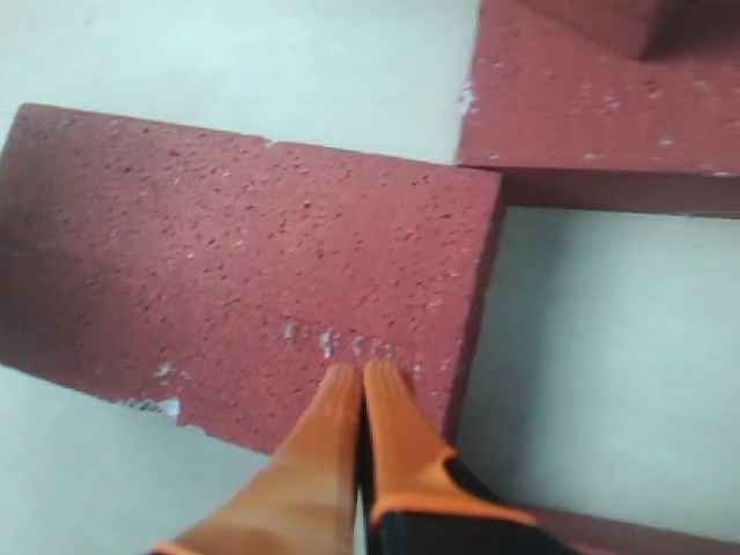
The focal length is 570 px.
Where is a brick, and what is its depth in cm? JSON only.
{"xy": [197, 266], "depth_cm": 22.3}
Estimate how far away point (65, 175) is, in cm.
24.9
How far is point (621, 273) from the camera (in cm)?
23.3
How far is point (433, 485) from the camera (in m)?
0.074
